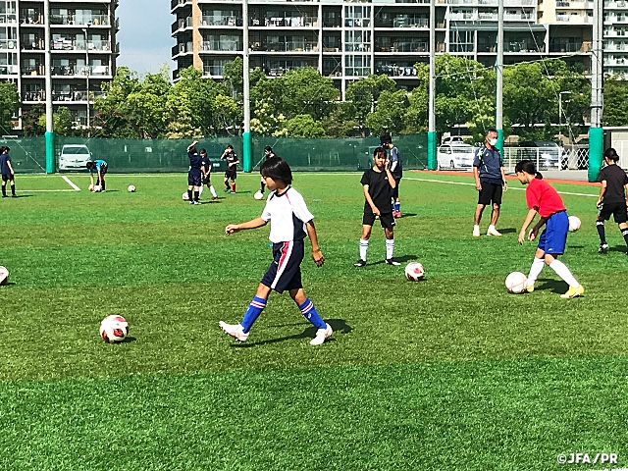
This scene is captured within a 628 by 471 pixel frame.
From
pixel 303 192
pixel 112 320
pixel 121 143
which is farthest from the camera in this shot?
pixel 121 143

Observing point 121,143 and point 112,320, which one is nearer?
point 112,320

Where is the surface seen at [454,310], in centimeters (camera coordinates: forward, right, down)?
(1042, 157, 84)

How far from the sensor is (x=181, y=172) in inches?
2303

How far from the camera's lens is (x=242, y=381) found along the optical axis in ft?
24.0

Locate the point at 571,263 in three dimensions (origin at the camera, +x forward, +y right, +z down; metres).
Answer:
(14.32, 3.95, 0.43)

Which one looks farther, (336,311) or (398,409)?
(336,311)

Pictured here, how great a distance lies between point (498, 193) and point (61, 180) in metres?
31.7

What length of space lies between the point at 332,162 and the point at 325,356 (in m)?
52.5

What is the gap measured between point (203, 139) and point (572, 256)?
44551mm

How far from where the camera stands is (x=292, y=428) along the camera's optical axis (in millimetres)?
6133

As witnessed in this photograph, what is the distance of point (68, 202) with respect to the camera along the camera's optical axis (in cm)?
2944

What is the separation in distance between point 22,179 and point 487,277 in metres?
38.5

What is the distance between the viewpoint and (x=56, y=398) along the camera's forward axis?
6.80 meters

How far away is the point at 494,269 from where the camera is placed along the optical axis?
13766 millimetres

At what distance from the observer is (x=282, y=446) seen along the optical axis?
5758mm

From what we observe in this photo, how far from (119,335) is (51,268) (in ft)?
18.9

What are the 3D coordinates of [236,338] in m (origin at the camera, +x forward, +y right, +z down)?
(8.58, -0.71, 0.94)

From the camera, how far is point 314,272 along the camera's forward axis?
539 inches

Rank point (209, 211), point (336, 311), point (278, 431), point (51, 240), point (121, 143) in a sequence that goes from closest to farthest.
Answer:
point (278, 431)
point (336, 311)
point (51, 240)
point (209, 211)
point (121, 143)

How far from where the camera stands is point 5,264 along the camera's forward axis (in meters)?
14.6

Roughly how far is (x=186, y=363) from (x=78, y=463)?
248 centimetres

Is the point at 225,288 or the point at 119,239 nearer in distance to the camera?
the point at 225,288
